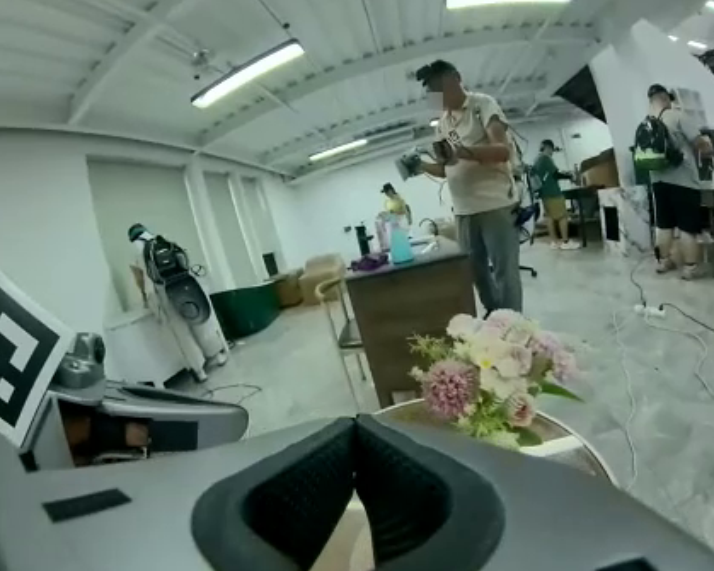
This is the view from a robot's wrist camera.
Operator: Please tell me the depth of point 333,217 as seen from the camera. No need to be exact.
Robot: ~528 centimeters
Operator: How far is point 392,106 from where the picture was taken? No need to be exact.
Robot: ~379 centimeters
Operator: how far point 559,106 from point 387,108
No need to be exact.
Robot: ~351 centimeters
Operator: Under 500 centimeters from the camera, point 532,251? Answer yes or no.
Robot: yes
